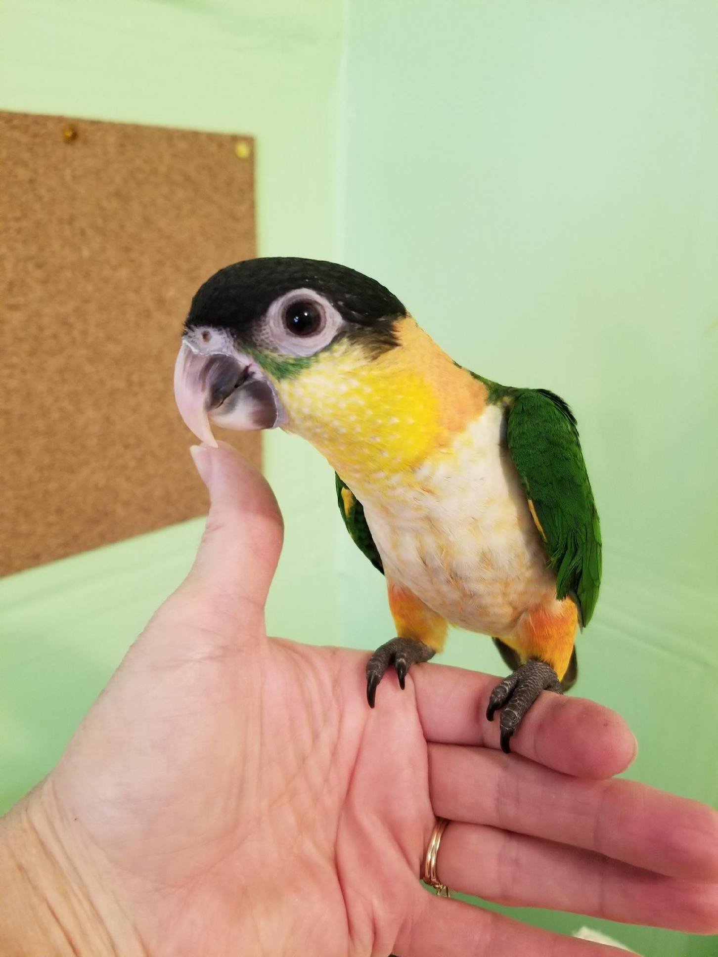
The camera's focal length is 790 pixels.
Looking at the gold ring at column 433, row 858 and the parrot at column 412, row 463, the one further back is the gold ring.
The physical length of the gold ring at column 433, row 858 comes to roughly 0.8 in.
Measured point to point, the parrot at column 412, row 463 and the gold ring at column 433, row 858 are 4.3 in apart.
